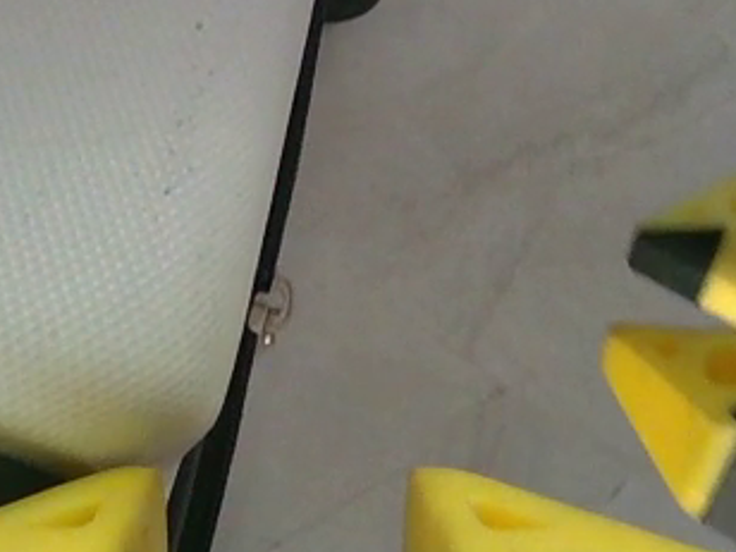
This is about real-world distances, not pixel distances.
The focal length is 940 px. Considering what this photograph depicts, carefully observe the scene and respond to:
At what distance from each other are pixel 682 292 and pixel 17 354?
20.0cm

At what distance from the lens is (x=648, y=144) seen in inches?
15.75

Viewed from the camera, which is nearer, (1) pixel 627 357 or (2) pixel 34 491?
(2) pixel 34 491

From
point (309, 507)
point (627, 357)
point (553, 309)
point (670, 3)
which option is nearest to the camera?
point (627, 357)

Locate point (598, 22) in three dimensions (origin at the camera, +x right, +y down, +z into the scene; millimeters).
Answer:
(100, -111, 409)

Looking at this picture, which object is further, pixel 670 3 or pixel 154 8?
pixel 670 3

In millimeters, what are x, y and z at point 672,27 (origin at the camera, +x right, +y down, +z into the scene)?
(136, -112, 423)

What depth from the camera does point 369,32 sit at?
1.205 ft

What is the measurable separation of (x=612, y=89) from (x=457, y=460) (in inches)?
6.80

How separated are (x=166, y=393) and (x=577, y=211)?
0.307 meters

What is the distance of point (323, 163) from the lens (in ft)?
1.134

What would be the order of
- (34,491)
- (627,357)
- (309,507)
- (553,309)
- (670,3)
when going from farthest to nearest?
(670,3), (553,309), (309,507), (627,357), (34,491)

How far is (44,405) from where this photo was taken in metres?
0.085

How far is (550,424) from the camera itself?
0.351m

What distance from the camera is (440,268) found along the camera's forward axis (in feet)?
1.153

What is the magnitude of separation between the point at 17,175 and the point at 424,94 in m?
0.293

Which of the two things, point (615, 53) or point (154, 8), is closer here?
point (154, 8)

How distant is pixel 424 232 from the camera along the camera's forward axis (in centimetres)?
35.3

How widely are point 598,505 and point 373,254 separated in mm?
118

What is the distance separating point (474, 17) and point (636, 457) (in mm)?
182

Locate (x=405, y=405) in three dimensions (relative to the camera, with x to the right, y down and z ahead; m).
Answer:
(0.012, 0.044, 0.333)

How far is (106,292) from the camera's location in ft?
0.288

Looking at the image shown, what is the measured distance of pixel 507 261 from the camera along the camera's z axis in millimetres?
362
